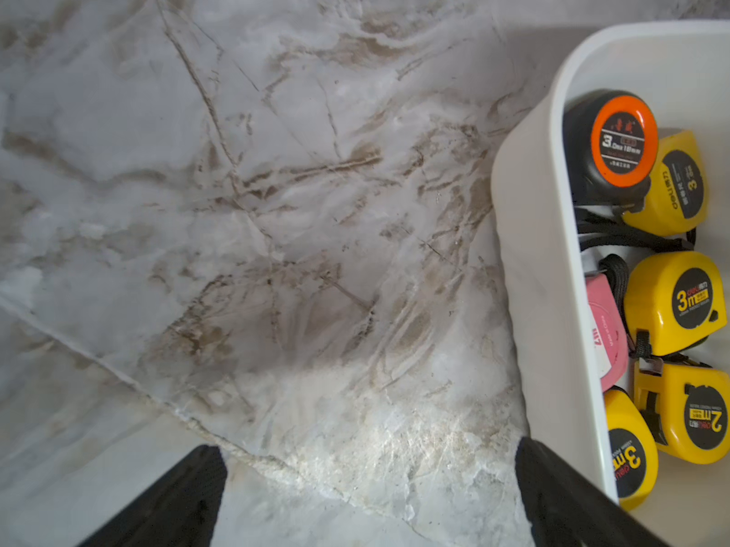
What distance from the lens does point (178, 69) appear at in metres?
0.16

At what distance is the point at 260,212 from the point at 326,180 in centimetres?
4.0

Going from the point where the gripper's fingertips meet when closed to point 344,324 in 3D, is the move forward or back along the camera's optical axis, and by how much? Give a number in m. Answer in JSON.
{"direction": "forward", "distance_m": 0.079}

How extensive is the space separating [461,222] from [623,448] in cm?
14.9

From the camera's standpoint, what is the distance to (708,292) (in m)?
0.18

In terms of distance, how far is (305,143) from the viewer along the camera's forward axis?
0.17 m

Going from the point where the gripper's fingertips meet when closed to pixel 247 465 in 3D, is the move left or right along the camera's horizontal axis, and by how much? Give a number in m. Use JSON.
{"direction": "left", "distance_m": 0.063}

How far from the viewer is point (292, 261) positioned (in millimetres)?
169

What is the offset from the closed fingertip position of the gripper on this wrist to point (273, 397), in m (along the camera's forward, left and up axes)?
(0.070, 0.050, -0.008)

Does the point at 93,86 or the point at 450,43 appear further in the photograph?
the point at 450,43

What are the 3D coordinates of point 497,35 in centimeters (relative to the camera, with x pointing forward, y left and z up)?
(20.0, -8.4, 14.1)

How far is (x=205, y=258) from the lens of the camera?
162 millimetres

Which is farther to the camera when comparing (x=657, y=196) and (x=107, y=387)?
(x=657, y=196)

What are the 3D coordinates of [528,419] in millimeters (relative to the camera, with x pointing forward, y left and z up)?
(178, -97, -81)

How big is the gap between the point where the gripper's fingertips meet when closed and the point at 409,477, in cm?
10.1

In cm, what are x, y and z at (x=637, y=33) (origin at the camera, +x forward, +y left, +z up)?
(13.3, -11.6, 9.5)

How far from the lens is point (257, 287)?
165 mm

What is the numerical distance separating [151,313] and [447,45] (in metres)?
0.22

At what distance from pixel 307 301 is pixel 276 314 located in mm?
17

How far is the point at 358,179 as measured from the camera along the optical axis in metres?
0.18

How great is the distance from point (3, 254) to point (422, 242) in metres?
0.20

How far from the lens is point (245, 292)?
164mm

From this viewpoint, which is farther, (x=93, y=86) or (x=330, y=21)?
(x=330, y=21)

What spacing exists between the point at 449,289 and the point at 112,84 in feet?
0.66

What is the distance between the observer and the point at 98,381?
150 millimetres
